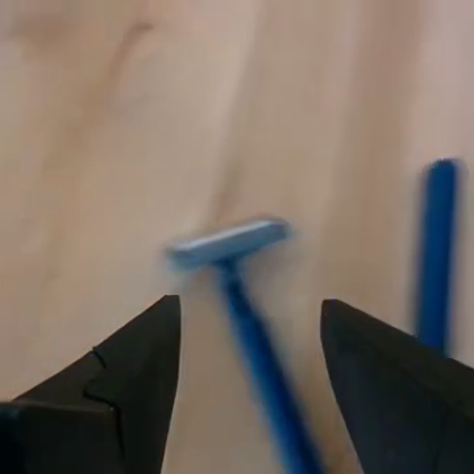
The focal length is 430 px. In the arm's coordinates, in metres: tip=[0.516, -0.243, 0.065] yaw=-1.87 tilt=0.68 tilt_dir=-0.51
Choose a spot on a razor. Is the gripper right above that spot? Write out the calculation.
Razor: at (241, 310)
Where the gripper would land: (224, 331)
Offset right in the image ≈ 0.005 m
Offset up in the image ≈ 0.007 m
Image right, in the arm's axes = (cos(yaw), sin(yaw)) = (cos(-1.87), sin(-1.87)) = (-0.295, -0.956)
Image up, in the arm's axes = (-sin(yaw), cos(yaw)) = (0.956, -0.295)
Move = offset right · image right + offset up · image up = 0.005 · (-0.295, -0.956) + 0.007 · (0.956, -0.295) = (0.005, -0.007) m
Goal = tip + move = (0.516, -0.243) + (0.005, -0.007) = (0.521, -0.250) m
Distance to move = √(0.005² + (-0.007)²) = 0.009 m
Lined up (within 0.02 m)? 0.009 < 0.02, so yes
